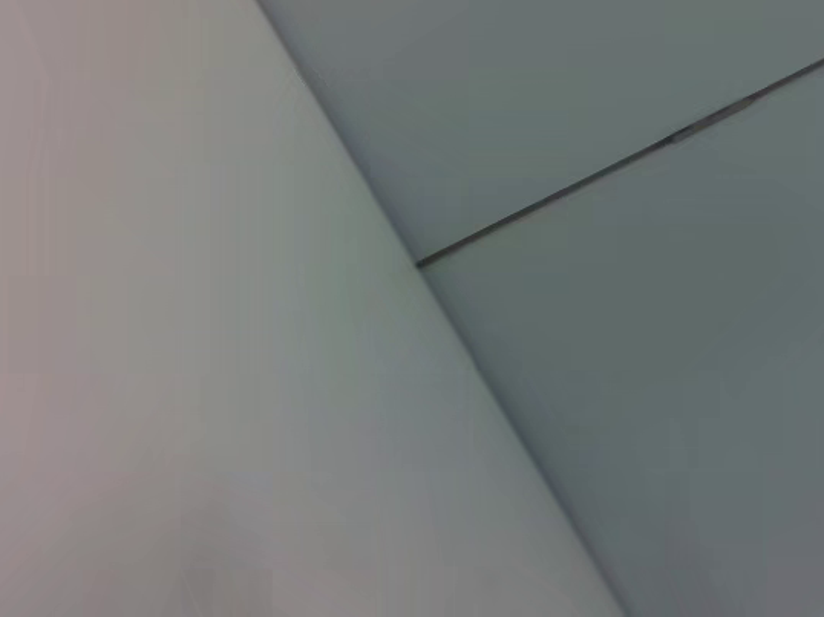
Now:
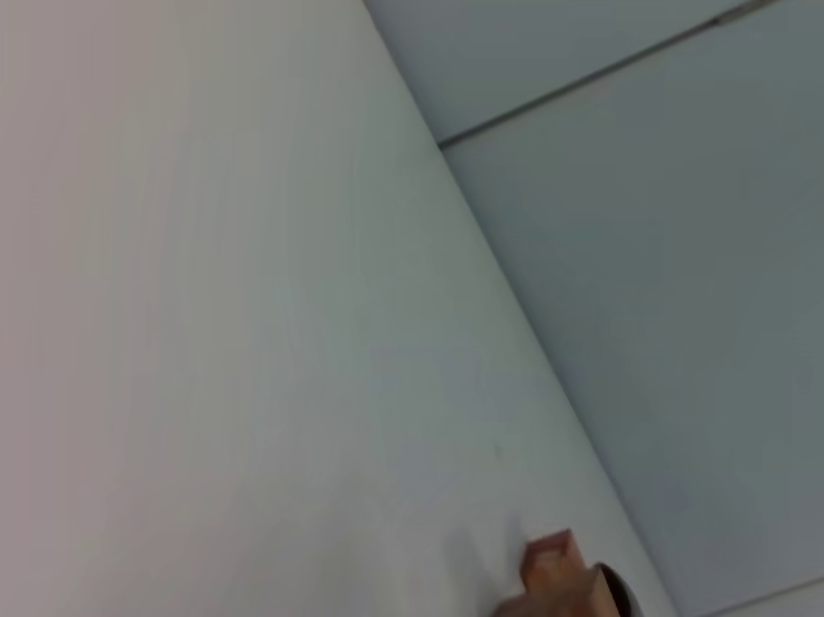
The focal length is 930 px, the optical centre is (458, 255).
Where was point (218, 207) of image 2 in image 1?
[206, 385]
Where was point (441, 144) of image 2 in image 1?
[419, 264]
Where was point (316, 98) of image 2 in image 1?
[295, 249]
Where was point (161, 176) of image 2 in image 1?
[155, 368]
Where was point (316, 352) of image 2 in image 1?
[299, 510]
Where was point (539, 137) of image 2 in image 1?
[511, 252]
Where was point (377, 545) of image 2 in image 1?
out of view
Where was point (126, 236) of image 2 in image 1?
[125, 435]
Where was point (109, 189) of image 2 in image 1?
[110, 393]
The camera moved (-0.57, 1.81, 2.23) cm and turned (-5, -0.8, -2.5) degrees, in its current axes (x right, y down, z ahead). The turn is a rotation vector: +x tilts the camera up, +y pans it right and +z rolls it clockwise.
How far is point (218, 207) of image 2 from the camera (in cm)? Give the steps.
In image 1: (206, 385)
Lens distortion: small
Corrected for the turn = (206, 385) rotated by (5, 0.8, 2.5) degrees = (218, 292)
Shift in y = 292 - 207 = 85 px
Pixels from centre = 292 - 255 = 37 px
Depth = (focal length · move down - pixels from centre · move ahead) / shift = (930 · 1.81 - 37 · 2.23) / 85 = (1683.3 - 82.51) / 85 = 1600.79 / 85 = 18.8 cm
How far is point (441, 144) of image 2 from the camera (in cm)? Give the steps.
In image 1: (419, 264)
Lens distortion: small
Corrected for the turn = (419, 264) rotated by (5, 0.8, 2.5) degrees = (433, 181)
Shift in y = 181 - 144 = 37 px
Pixels from centre = 181 - 255 = -74 px
Depth = (focal length · move down - pixels from centre · move ahead) / shift = (930 · 1.81 - (-74) · 2.23) / 37 = (1683.3 - (-165.02)) / 37 = 1848.32 / 37 = 50.0 cm
